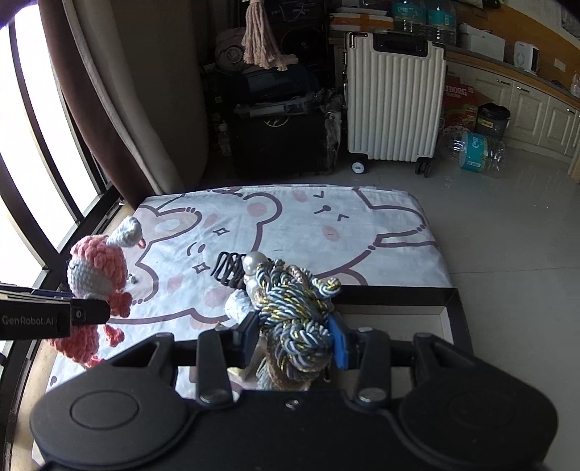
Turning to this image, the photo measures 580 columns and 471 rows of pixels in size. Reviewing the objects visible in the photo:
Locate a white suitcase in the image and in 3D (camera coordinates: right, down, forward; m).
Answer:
(395, 98), at (0.345, -0.528, 0.775)

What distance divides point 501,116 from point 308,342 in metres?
1.462

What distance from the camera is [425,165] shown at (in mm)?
936

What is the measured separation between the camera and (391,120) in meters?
0.840

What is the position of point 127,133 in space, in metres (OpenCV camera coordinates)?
(-0.396, -0.277, 0.501)

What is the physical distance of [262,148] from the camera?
89.8cm

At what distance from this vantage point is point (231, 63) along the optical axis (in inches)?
30.57

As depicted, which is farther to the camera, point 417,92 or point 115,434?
point 417,92

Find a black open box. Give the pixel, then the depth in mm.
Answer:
(450, 312), 333 mm

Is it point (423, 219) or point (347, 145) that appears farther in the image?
point (347, 145)

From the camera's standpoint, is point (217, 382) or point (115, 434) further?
point (217, 382)

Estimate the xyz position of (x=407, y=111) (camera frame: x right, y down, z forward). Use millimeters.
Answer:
(397, -494, 802)

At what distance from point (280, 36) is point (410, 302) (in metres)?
1.350

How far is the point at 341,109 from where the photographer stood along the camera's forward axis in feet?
2.977

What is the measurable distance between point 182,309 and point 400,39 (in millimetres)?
961

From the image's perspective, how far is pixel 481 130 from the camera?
3.329ft

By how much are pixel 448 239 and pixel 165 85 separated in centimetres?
96.1

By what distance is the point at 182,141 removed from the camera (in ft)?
2.465

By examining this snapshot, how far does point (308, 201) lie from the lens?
23.06 inches
